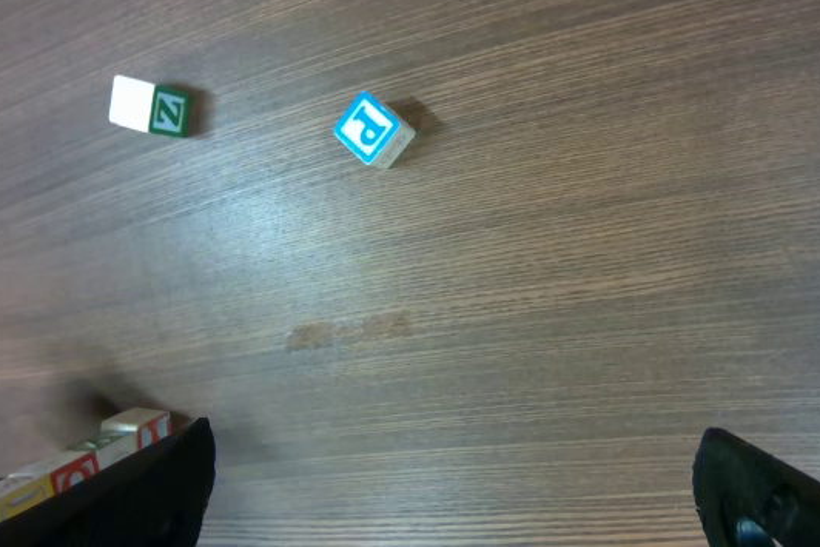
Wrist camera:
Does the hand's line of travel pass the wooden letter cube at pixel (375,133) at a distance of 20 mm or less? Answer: no
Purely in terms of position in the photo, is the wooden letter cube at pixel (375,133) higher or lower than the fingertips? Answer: higher
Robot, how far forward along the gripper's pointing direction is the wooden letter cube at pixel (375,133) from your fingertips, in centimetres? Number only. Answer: 21
